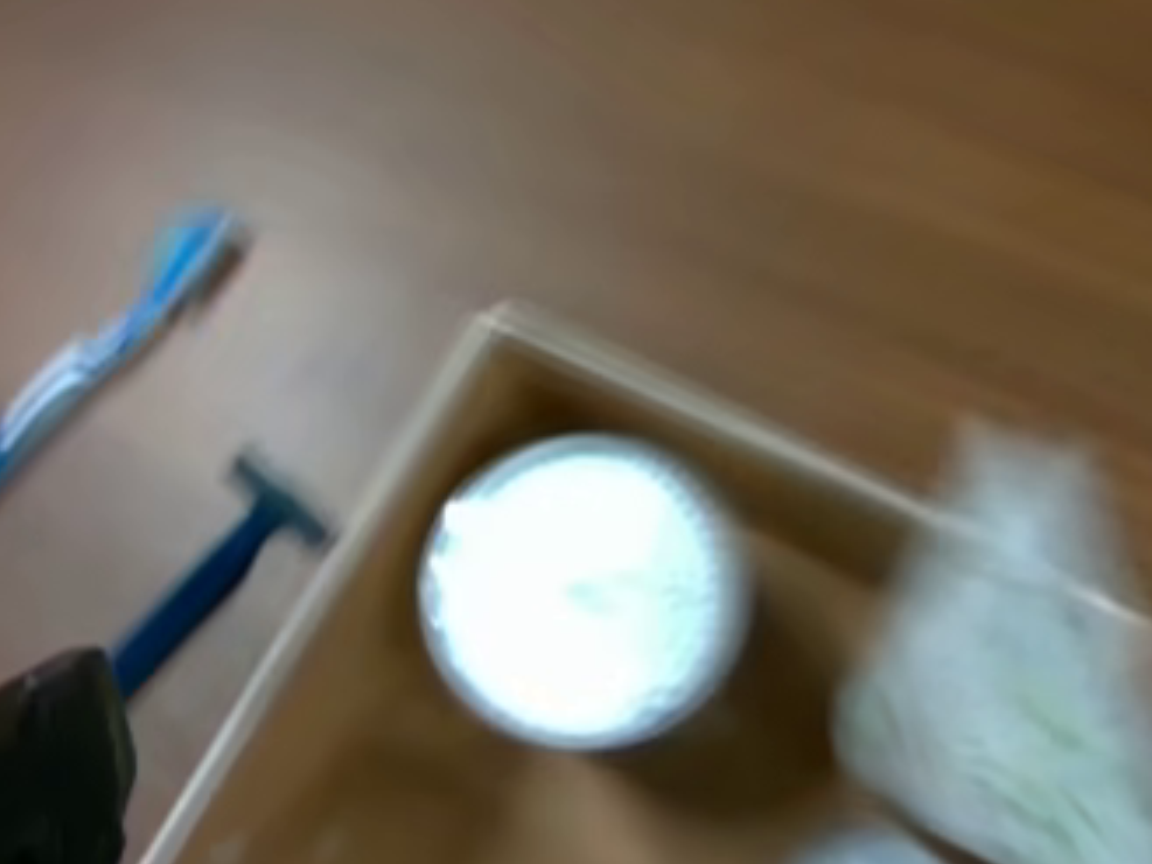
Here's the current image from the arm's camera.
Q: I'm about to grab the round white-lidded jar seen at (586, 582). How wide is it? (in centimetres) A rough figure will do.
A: 8 centimetres wide.
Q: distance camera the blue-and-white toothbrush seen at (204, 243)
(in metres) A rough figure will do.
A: 0.43 metres.
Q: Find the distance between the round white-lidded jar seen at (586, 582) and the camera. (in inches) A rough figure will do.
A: About 12 inches.
